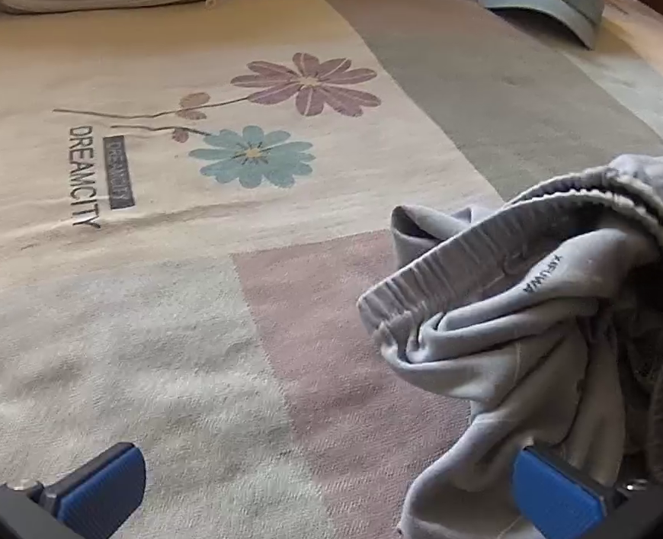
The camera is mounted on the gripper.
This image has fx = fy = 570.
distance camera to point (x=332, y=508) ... 195 mm
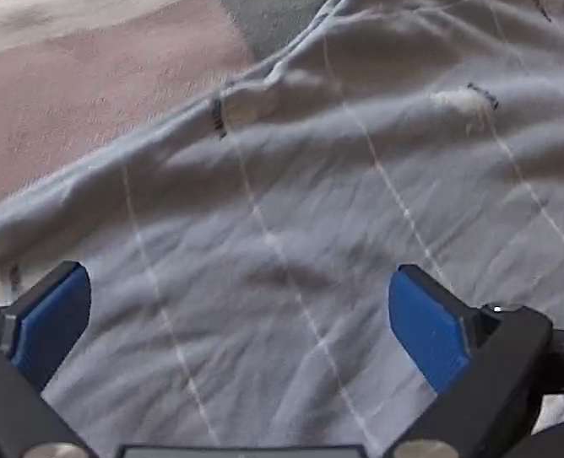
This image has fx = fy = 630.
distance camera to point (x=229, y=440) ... 168 mm
